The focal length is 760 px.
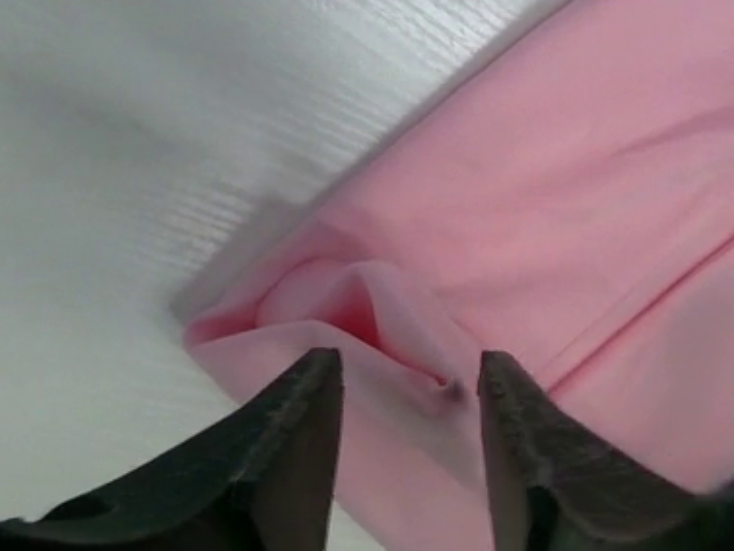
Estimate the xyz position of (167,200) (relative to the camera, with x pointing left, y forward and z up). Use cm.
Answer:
(4.8, 19.2, 1.8)

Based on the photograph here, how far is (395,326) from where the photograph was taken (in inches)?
7.79

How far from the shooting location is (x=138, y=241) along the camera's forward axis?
194mm

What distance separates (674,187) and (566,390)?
7.8 centimetres

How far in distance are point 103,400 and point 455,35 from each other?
5.30 inches

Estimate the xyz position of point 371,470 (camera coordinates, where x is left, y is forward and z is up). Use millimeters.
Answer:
(-2, 223, -57)

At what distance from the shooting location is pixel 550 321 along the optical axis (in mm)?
238

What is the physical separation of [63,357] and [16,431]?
0.082ft

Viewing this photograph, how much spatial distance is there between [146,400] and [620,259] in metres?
0.15

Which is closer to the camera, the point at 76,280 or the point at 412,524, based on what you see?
the point at 76,280

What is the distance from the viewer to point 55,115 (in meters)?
0.18

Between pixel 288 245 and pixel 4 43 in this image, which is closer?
pixel 4 43

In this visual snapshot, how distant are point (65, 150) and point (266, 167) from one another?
46mm

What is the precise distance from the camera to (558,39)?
19.9cm

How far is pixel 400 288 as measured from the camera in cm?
20.3

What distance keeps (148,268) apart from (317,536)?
94 mm

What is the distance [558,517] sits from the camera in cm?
7.0

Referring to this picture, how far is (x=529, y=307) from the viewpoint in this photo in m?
0.23

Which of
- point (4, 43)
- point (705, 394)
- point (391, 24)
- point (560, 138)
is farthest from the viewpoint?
point (705, 394)

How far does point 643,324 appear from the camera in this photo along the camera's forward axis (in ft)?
0.84

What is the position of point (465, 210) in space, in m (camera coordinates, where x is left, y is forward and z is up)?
(-0.028, 0.211, 0.018)

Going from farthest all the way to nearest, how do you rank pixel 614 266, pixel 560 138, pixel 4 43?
pixel 614 266 > pixel 560 138 > pixel 4 43
